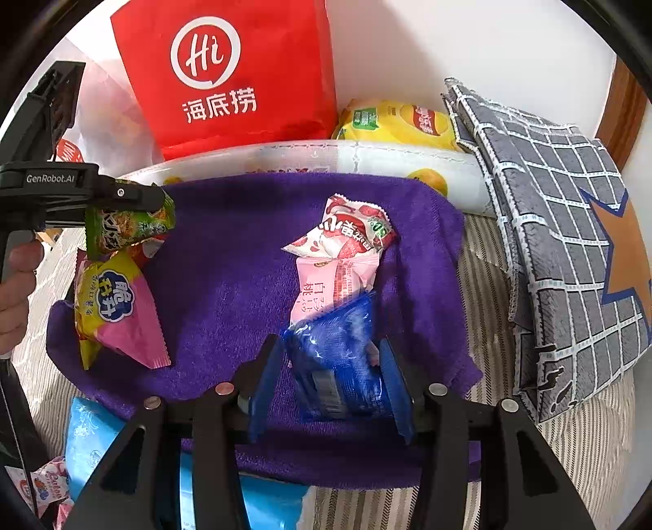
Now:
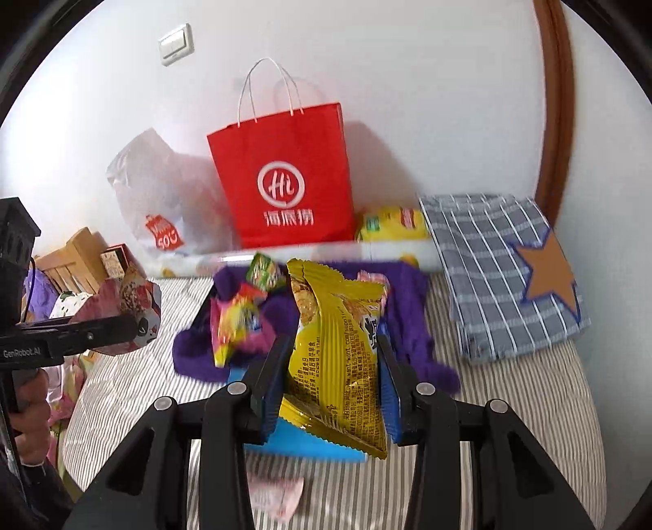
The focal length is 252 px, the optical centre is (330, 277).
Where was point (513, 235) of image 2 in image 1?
[586, 184]
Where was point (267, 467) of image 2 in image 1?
out of view
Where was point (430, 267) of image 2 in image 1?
[466, 202]
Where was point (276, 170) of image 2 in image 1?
[197, 30]
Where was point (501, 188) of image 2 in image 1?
[556, 117]
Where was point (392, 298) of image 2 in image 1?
[394, 253]
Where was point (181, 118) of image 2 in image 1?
out of view
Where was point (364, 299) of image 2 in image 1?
moved
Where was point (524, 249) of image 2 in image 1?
[601, 210]
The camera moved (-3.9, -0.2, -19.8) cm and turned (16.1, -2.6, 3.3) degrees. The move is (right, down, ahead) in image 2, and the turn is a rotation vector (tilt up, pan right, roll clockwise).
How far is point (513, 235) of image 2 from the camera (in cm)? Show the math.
In image 1: (586, 184)
Lens distortion: too large to triangulate
Depth ≈ 36.6 cm
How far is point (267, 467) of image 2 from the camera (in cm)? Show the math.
In image 1: out of view, so can't triangulate
Depth ≈ 21.3 cm
